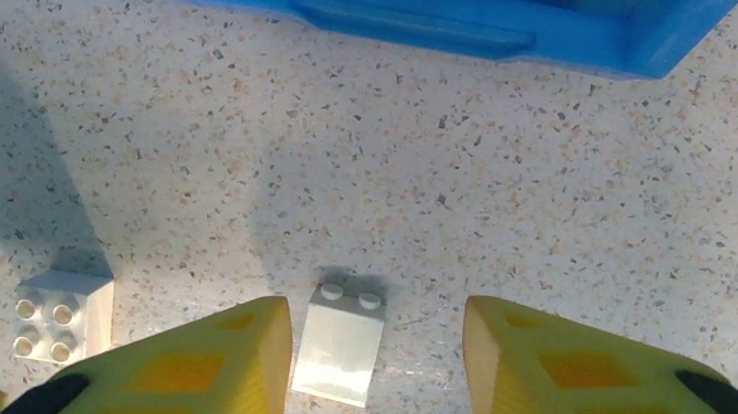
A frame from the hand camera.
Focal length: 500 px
Is the blue tray near 406,27 farther than 180 millimeters from the gripper's fingertips by straight-line distance?
No
Quick check: is the end effector to the left of the small white brick near 339,342?
No
If the goal is to close the gap to the small white brick near 339,342, should the gripper travel up or down in the image?
Down
